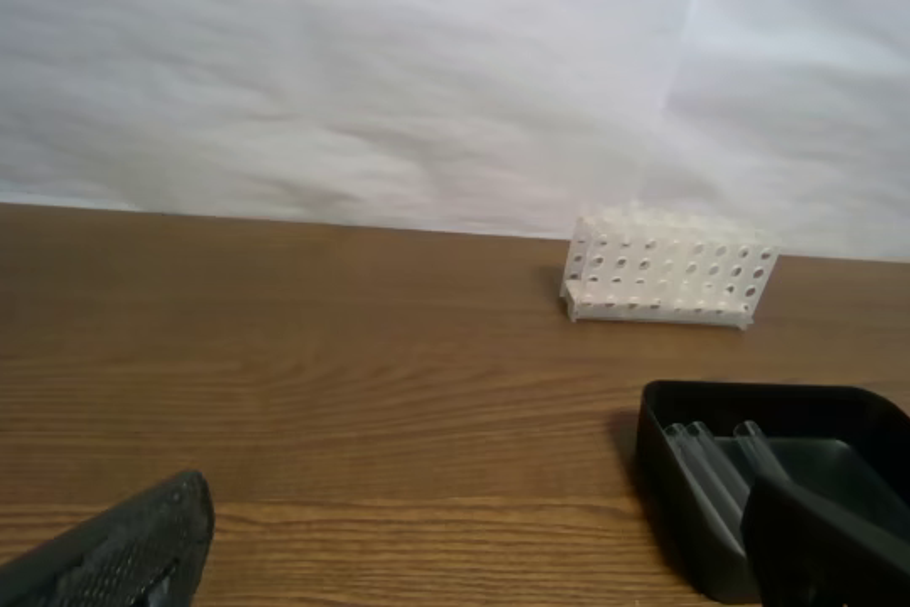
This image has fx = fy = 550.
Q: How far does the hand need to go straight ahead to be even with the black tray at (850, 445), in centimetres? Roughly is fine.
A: The black tray at (850, 445): 23 cm.
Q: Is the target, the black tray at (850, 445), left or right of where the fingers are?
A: My answer: right.
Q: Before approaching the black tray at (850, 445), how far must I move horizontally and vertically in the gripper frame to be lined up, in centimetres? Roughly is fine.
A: Shift 26 cm right and 18 cm down.
